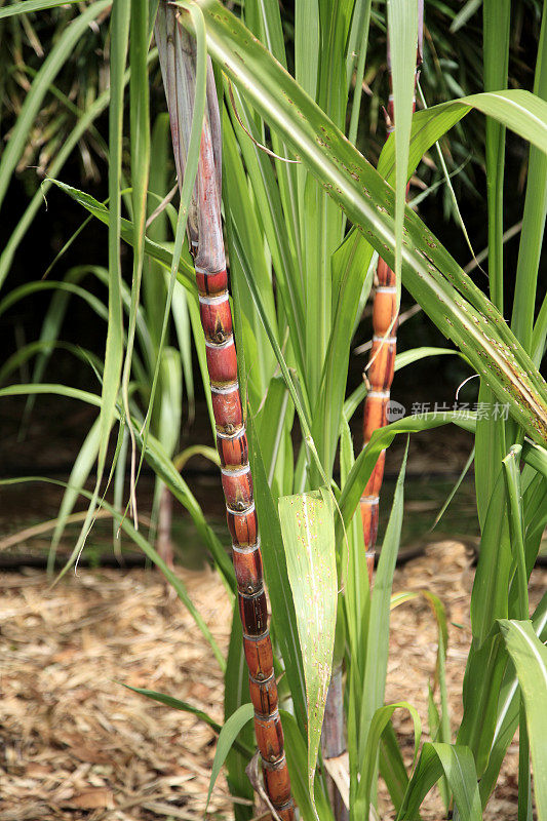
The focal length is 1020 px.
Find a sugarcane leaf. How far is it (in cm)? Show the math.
Pixel: (313, 598)
Edges: (307, 494), (313, 802)
Apparent span = √((313 - 307)² + (802 - 494)²) = 308 px
True span ≈ 34.2 cm
Depth = focal length · true span / apparent span = 1020 · 34.2 / 308 = 113.3 cm
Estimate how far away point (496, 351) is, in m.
1.059
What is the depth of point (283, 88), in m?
1.002
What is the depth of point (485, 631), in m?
1.278
